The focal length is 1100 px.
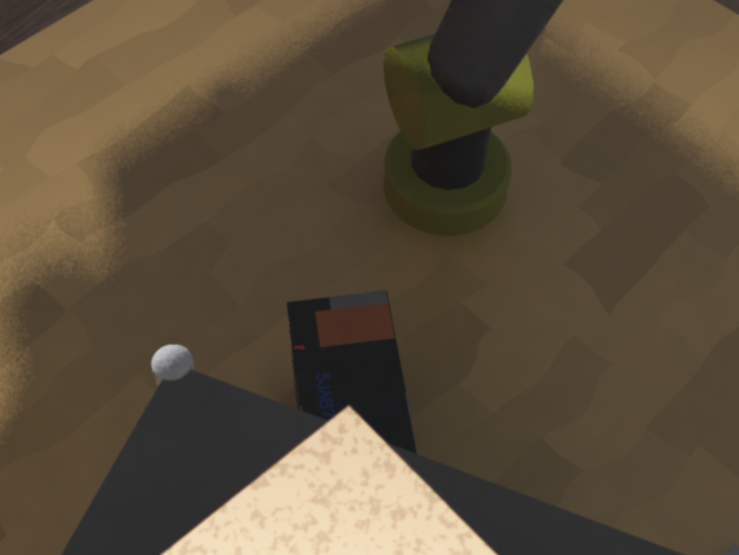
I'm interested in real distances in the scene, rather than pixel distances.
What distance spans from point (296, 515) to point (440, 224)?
0.52 meters

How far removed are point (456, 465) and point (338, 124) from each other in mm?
319

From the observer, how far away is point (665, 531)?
73.0cm

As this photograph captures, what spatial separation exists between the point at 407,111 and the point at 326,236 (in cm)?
13.2

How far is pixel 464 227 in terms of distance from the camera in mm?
850

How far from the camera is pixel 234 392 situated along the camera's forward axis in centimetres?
46.8

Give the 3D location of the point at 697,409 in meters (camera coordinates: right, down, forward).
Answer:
(0.229, 0.092, 0.781)

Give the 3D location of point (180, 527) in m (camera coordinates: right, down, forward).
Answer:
(-0.075, 0.098, 0.435)

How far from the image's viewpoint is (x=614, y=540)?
0.43 metres

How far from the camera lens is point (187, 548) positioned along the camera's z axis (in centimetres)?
34.2

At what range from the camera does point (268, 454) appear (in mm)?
453

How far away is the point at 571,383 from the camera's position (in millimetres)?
791

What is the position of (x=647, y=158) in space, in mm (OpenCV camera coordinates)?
(227, -97, 908)

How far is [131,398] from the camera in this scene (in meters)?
0.78

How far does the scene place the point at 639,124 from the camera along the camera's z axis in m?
0.93
